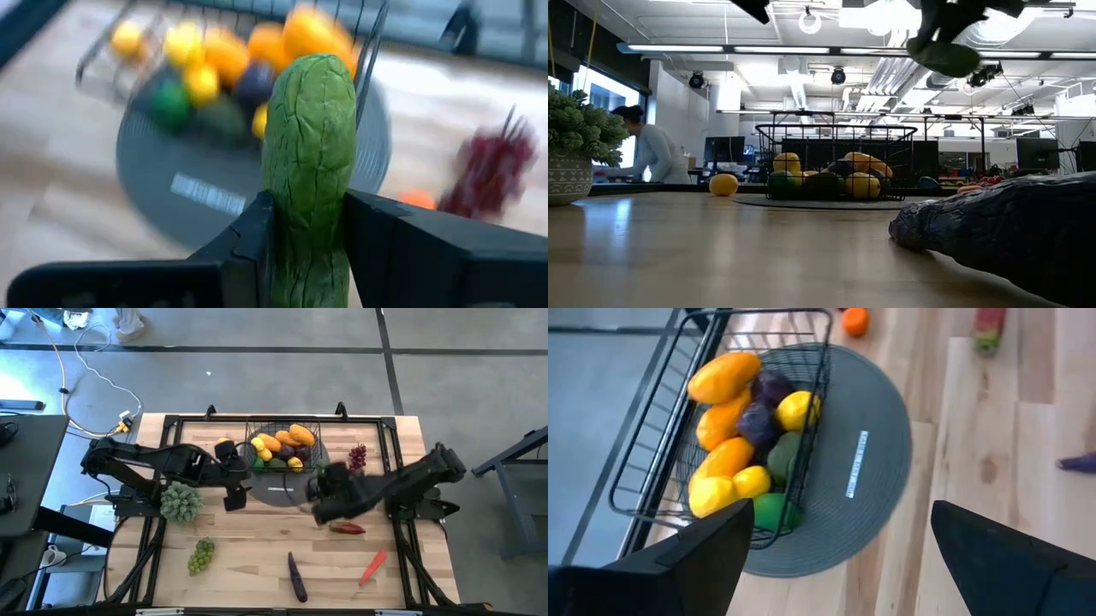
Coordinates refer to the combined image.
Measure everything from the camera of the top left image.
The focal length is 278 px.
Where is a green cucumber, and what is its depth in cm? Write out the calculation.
Location: (311, 162)
Edges: (263, 180), (350, 180)
Apparent size = 350 - 263 = 87 px
True size: about 3.0 cm
Distance from the camera = focal length * true size / apparent size = 278 * 3.0 / 87 = 9.6 cm
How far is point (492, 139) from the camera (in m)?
0.319
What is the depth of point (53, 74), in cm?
44.8
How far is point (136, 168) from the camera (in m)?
0.361
